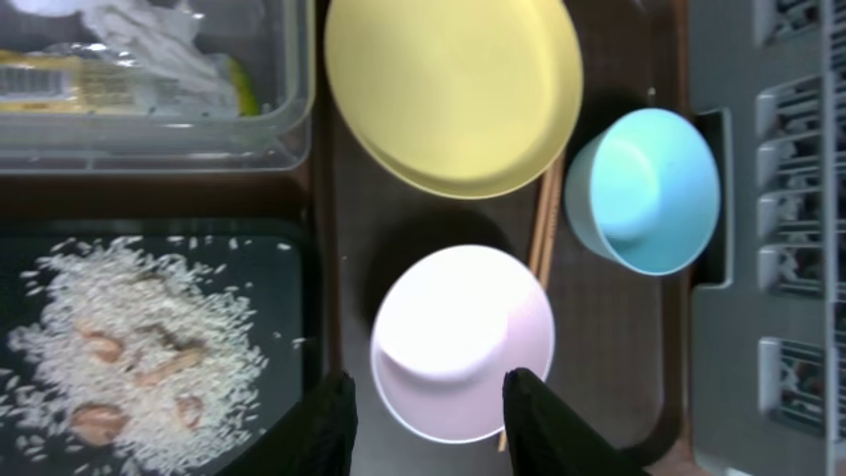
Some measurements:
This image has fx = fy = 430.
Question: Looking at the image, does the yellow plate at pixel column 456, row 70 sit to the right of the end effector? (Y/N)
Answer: Y

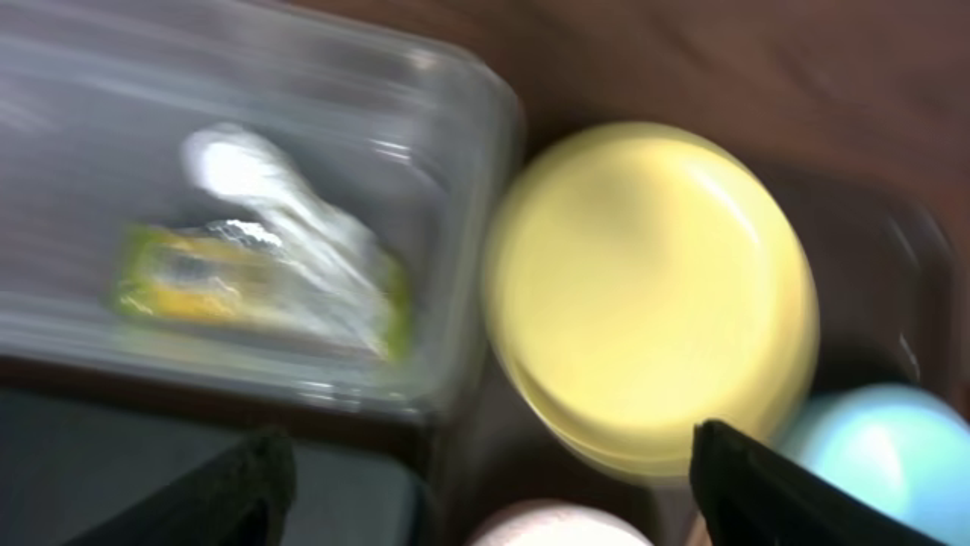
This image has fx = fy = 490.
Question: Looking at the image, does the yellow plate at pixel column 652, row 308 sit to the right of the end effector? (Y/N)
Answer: Y

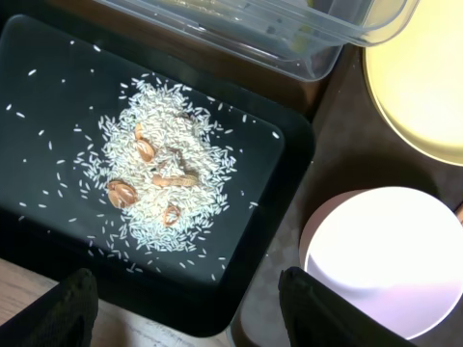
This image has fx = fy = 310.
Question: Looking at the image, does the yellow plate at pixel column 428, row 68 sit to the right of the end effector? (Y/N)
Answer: Y

